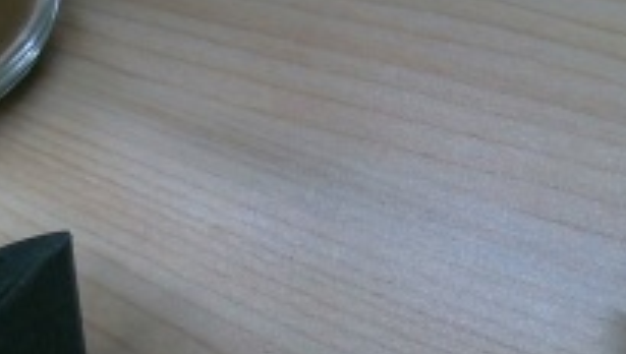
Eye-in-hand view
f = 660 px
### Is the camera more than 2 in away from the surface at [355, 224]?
yes

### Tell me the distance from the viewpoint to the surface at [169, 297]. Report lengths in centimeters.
10.3 cm, roughly.

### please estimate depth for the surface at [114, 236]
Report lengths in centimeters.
I'd say 10.9 cm.

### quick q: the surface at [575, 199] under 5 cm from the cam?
no

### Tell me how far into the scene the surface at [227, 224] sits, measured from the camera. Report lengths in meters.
Somewhere near 0.110 m.

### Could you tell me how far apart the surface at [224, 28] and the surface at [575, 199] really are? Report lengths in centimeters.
My estimate is 7.3 cm.

